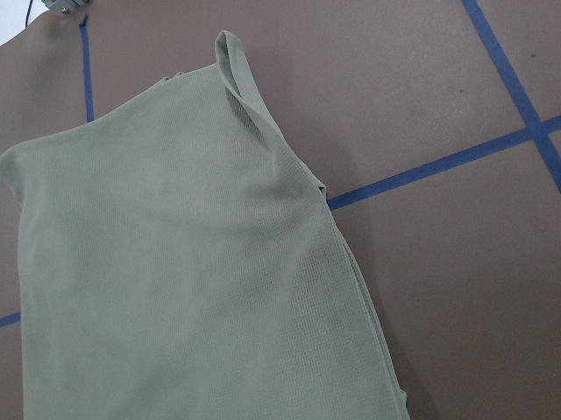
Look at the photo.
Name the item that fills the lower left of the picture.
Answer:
A grey-green piece of fabric
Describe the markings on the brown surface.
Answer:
Straight blue lines run across it and cross one another.
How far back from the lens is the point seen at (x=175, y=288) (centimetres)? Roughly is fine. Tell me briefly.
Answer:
I'd say 36 cm.
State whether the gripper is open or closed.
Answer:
Can't tell; its jaws aren't clearly visible
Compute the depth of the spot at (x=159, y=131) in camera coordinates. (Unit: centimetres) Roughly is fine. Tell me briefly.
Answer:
42 cm.
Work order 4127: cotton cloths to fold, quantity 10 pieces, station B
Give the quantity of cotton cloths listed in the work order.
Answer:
10 pieces
